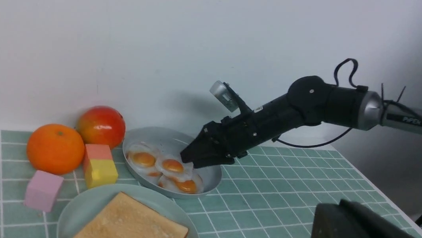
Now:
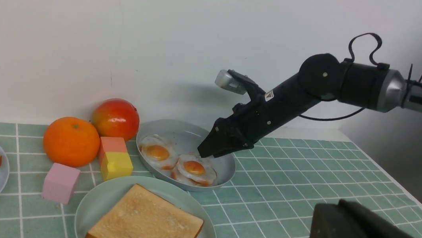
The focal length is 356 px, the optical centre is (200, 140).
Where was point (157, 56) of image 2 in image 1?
[143, 64]
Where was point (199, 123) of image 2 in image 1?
[186, 131]
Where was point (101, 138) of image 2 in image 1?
[85, 145]
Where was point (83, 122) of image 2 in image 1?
[68, 129]
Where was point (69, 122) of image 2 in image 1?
[53, 129]
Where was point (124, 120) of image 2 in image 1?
[110, 128]
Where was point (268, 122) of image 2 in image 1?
[254, 134]
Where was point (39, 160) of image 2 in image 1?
[22, 167]
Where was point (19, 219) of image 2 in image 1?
[0, 227]
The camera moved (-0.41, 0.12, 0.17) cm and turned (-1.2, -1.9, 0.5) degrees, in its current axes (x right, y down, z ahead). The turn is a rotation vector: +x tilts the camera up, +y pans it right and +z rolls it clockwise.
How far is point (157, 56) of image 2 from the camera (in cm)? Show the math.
Match in image 1: (143, 64)
Lens distortion: small
Corrected for the turn = (143, 64) rotated by (1.2, 1.9, -0.5) degrees = (154, 57)
Shift in x = 154 − 157 = -3 px, too small to triangulate
Depth by eye ≈ 60.7 cm
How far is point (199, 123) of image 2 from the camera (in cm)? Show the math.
Match in image 1: (186, 131)
Lens distortion: small
Corrected for the turn = (186, 131) rotated by (1.2, 1.9, -0.5) degrees = (198, 124)
Shift in x = 198 − 199 = -1 px, too small to triangulate
Depth by eye ≈ 74.4 cm
